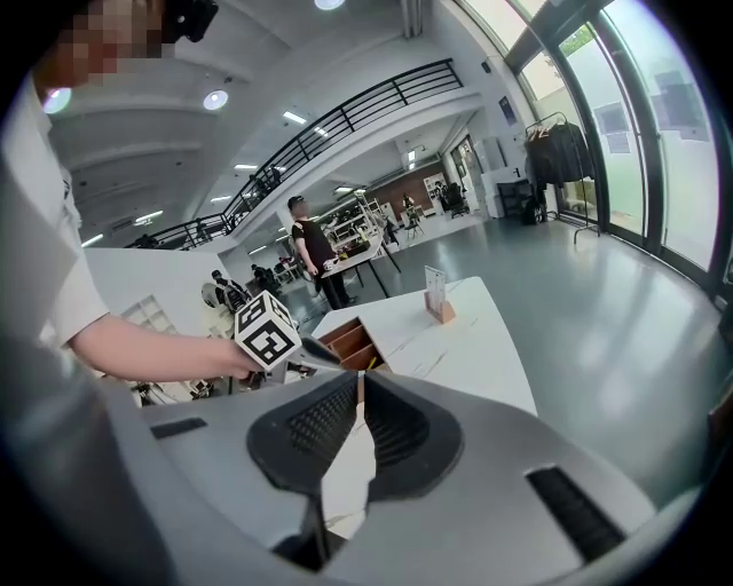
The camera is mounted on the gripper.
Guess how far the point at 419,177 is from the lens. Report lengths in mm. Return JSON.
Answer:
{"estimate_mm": 4709}
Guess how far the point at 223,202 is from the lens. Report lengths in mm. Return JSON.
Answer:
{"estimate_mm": 4528}
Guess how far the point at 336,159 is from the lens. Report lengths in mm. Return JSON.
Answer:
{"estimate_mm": 3236}
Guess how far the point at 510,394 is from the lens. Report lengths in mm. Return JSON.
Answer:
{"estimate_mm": 222}
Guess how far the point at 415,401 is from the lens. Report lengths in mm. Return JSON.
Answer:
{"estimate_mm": 61}
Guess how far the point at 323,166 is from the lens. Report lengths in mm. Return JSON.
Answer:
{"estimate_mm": 3370}
